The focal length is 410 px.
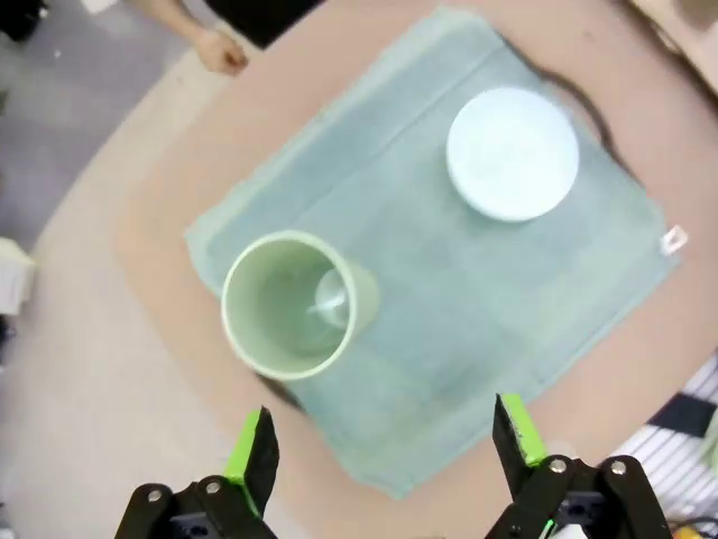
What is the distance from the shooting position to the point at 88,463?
1.496 meters

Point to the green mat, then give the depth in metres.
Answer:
(484, 304), 0.367 metres

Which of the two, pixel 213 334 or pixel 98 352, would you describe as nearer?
pixel 213 334

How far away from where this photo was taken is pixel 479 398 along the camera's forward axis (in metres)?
0.351

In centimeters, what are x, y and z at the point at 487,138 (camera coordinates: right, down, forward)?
(10.8, -11.6, 31.9)

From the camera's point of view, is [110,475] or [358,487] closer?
[358,487]

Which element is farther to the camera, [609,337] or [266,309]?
[609,337]

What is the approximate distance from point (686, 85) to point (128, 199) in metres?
0.694

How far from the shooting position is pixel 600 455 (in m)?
0.348

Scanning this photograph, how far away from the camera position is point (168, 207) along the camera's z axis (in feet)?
1.458

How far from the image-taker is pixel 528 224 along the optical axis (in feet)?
1.176

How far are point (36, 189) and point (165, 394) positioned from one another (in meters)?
1.339

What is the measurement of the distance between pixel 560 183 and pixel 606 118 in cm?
13.1

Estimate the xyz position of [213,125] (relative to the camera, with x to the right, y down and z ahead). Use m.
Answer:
(-0.170, -0.176, 0.434)

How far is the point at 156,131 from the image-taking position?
1464 millimetres

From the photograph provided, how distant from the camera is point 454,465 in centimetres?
37.8

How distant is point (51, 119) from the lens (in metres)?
1.618

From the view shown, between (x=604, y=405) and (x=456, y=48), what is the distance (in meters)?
0.390

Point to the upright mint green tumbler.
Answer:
(295, 302)
